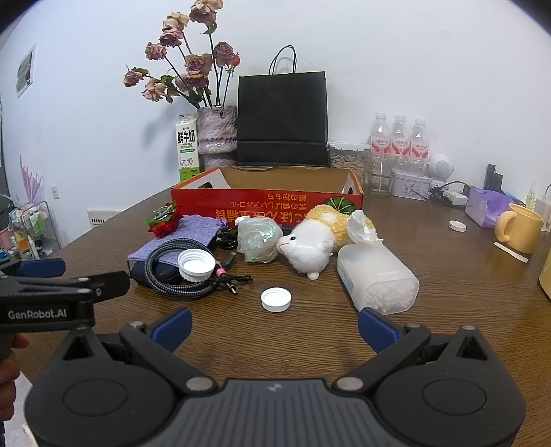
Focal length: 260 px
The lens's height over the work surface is 17.6 centimetres.
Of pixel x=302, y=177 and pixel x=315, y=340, pixel x=315, y=340 is lower.
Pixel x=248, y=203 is 5.4 centimetres above the work surface.
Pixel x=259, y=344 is 0.0 centimetres above the work surface.
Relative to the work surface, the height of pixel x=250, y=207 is 4.6 centimetres.
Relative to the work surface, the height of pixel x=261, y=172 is 5.6 centimetres.
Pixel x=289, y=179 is 4.2 centimetres above the work surface.
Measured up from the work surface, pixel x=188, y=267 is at 3.6 centimetres.
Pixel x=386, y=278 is 4.3 centimetres above the work surface.
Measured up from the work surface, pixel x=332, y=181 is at 4.1 centimetres.
